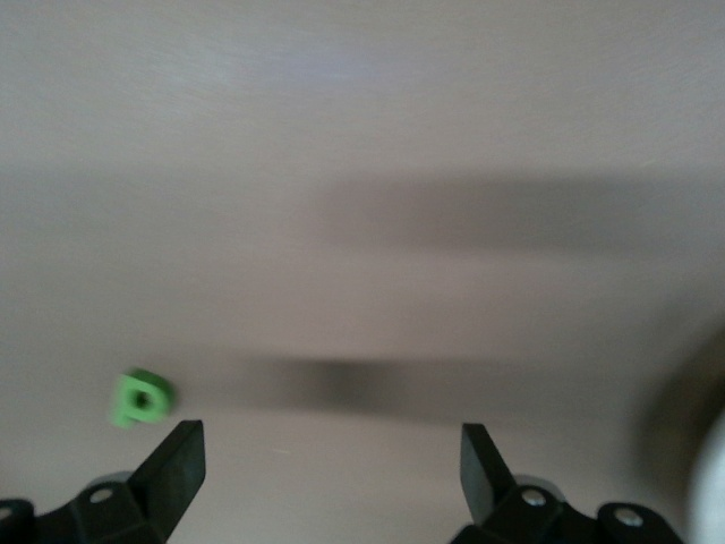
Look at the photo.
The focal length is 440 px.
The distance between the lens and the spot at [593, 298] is 18 centimeters.
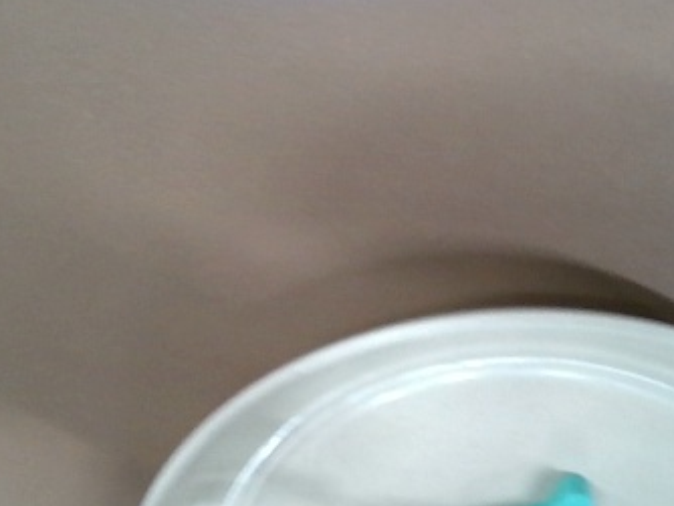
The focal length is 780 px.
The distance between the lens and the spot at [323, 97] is 16 centimeters.
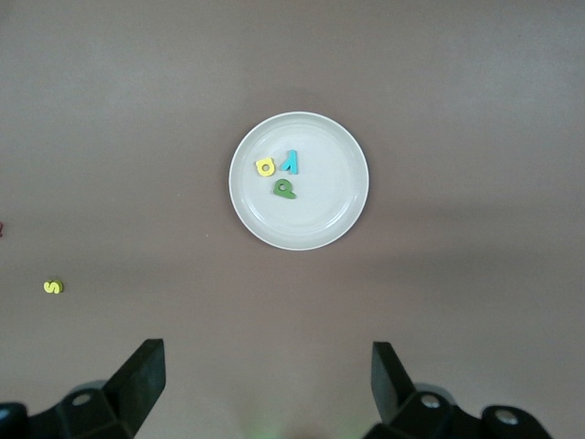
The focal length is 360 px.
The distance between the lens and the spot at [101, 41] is 48 centimeters.
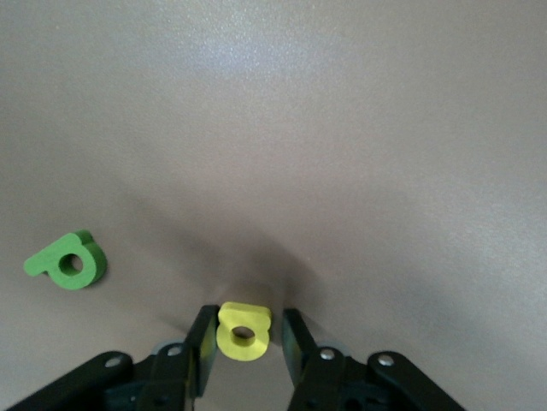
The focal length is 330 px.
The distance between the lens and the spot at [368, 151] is 14 centimeters.
